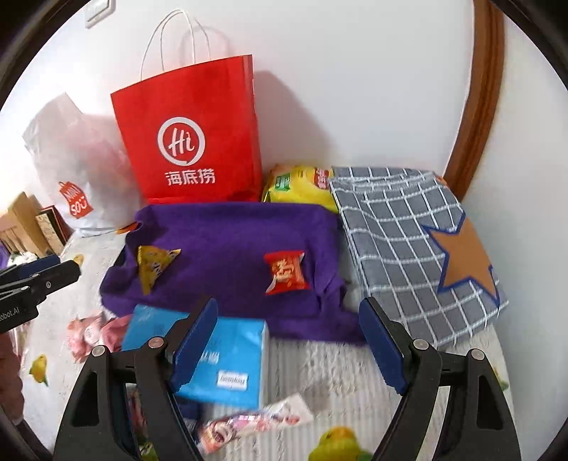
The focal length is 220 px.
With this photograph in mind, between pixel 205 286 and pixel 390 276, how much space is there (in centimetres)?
24.8

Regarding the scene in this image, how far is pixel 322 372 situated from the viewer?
0.210 metres

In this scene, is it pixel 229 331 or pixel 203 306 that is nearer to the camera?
pixel 203 306

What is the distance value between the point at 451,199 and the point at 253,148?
373mm

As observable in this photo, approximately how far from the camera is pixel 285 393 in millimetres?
194

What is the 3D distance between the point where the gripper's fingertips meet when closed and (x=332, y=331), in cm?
12.0

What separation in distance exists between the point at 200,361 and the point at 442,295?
313 millimetres

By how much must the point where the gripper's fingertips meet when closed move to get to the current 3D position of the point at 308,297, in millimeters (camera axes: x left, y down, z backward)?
(-24, 34, -138)

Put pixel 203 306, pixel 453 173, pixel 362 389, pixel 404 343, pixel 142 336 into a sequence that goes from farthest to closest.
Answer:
pixel 453 173 → pixel 362 389 → pixel 142 336 → pixel 203 306 → pixel 404 343

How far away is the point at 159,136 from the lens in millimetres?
270

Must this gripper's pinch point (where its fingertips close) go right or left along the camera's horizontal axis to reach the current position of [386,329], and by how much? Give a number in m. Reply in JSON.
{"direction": "right", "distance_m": 0.039}

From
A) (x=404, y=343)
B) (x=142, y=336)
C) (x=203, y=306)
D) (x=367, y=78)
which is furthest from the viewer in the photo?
(x=367, y=78)

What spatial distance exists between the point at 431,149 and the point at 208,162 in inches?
18.80

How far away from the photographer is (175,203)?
365 millimetres

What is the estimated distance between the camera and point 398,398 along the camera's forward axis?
177mm

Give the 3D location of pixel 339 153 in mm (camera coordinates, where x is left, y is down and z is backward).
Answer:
(-107, -183, -421)

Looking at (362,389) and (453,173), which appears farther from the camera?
(453,173)

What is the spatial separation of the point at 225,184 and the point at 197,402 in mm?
315

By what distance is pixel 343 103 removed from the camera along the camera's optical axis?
0.342 metres

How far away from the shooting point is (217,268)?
30.6cm

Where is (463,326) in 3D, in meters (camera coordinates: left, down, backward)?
(-0.241, 0.117, -0.212)

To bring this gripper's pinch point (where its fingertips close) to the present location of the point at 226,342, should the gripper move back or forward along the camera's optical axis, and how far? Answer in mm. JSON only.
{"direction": "forward", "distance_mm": 49}

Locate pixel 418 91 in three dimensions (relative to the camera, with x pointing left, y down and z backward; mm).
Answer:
(-264, -302, -305)

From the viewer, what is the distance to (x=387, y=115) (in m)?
0.353

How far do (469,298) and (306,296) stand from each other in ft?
0.810

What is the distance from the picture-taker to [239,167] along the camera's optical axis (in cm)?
31.7
